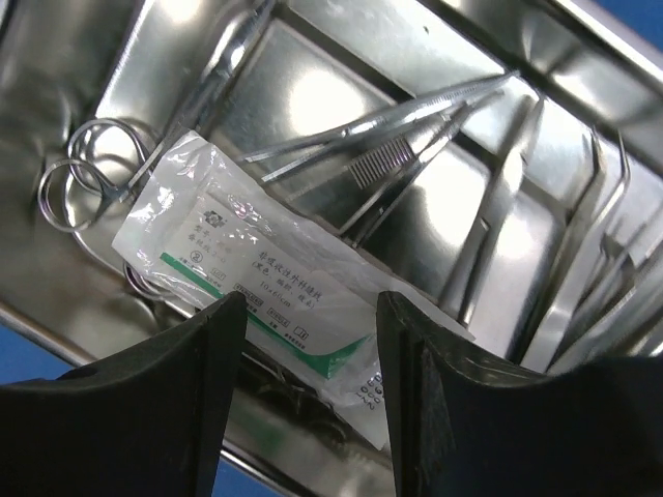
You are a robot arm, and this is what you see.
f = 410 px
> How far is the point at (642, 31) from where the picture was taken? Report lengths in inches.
5.0 inches.
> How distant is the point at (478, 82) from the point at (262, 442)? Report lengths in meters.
0.141 meters.
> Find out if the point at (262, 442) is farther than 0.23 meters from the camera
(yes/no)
No.
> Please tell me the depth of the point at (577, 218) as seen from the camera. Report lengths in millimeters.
142 millimeters.
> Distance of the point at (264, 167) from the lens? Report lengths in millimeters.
146 millimeters.
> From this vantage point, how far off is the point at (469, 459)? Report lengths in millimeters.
63 millimeters.
